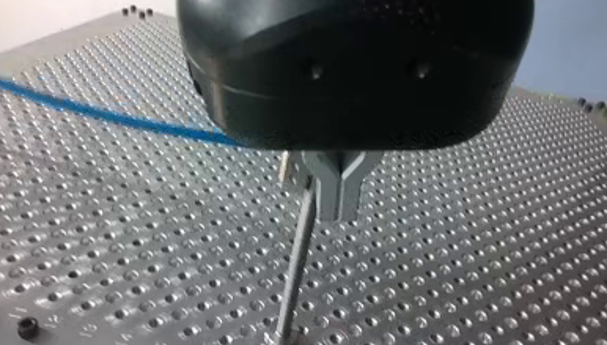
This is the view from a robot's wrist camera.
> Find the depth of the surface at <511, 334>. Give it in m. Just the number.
0.303
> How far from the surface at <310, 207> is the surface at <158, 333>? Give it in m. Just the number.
0.115
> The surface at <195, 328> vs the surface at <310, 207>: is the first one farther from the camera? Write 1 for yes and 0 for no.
1
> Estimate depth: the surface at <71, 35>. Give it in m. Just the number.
0.669
